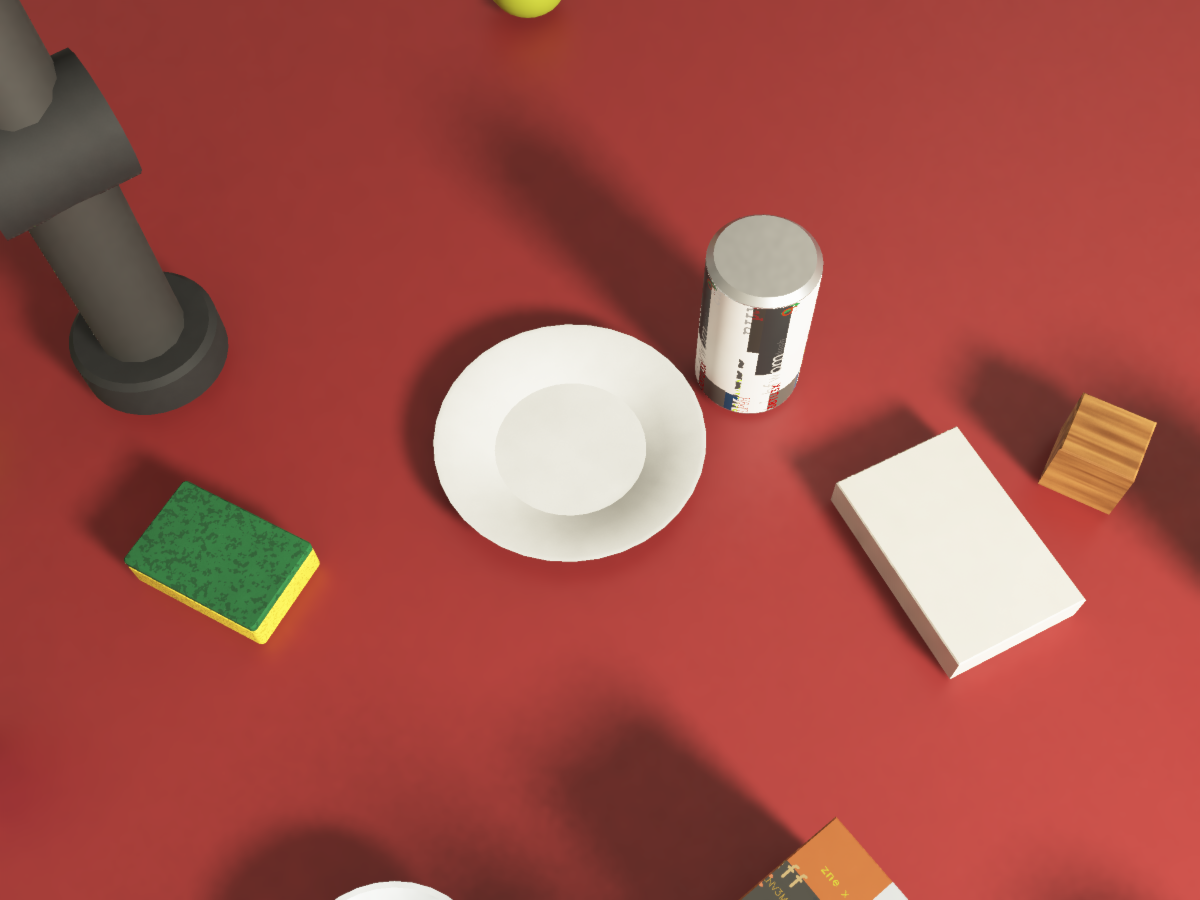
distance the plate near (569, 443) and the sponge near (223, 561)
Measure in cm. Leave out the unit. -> 21.7
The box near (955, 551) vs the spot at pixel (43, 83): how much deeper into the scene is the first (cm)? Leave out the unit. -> 10.9
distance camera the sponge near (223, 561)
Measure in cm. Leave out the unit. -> 73.0
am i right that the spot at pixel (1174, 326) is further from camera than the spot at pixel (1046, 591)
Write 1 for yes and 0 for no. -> 1
